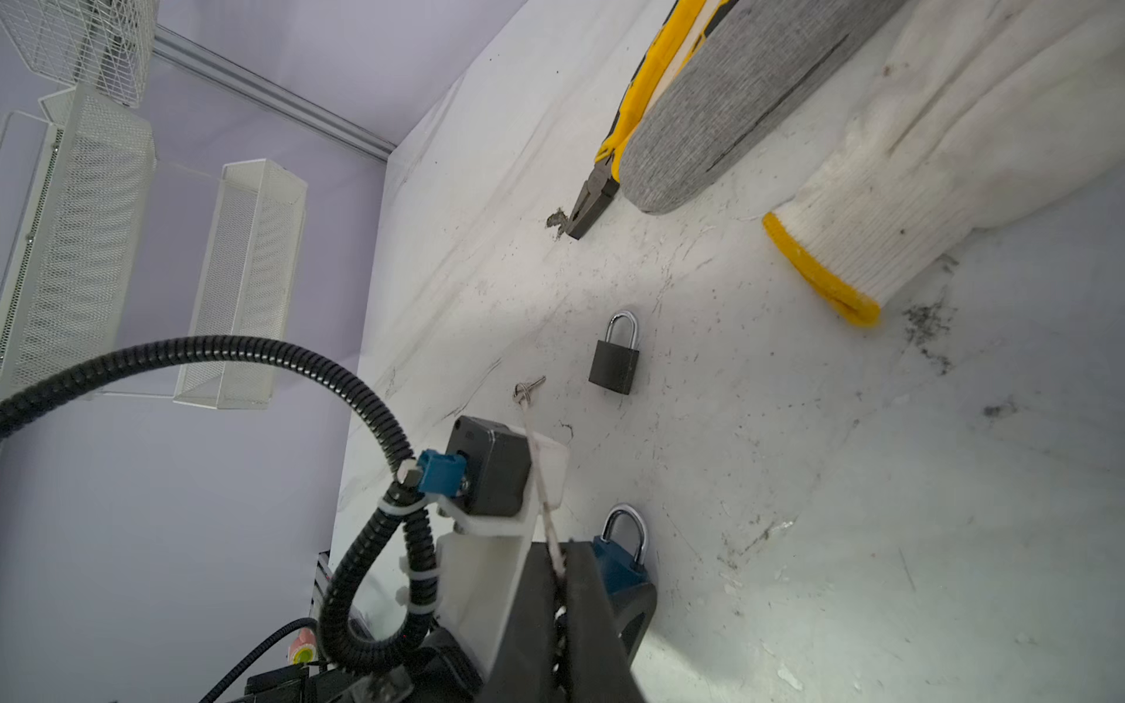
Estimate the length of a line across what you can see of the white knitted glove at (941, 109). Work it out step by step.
Real size ≈ 8.9 cm
Endpoints: (897, 42), (1014, 220)
Size in pixels = √((1014 - 897)² + (220 - 42)²) = 213 px
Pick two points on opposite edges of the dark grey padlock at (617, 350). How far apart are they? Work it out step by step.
Real size ≈ 5.2 cm
Endpoints: (608, 389), (627, 310)
Size in pixels = √((627 - 608)² + (389 - 310)²) = 81 px
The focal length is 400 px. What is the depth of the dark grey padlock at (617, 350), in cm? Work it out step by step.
Depth = focal length · real size / size in pixels = 400 · 5.2 / 81 = 25.7 cm
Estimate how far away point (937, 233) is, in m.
0.15
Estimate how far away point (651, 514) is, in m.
0.23
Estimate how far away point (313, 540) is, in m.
0.70
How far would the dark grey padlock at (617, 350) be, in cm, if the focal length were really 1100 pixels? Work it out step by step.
Depth = focal length · real size / size in pixels = 1100 · 5.2 / 81 = 70.6 cm
